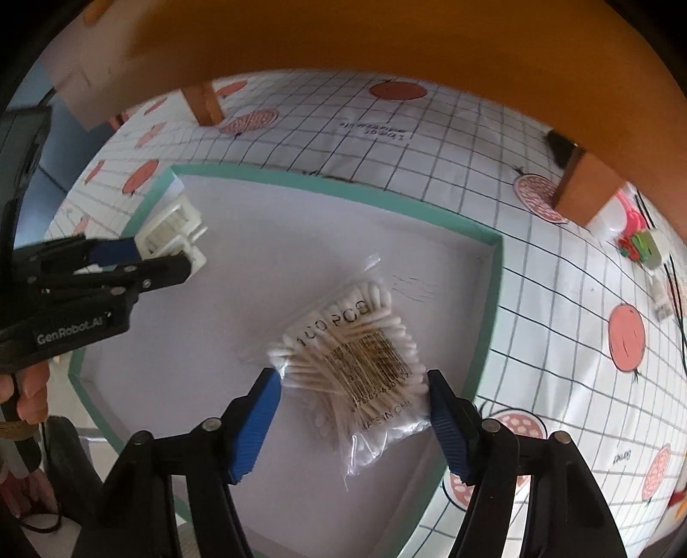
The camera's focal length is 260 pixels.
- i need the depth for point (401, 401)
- Close to 10.8 centimeters.
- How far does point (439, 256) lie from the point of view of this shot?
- 16.5 centimeters or so.
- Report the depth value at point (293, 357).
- Close to 12.7 centimeters.
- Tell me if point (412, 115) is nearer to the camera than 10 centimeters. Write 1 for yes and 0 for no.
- 0
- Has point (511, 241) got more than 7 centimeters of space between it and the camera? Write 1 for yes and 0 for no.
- 1
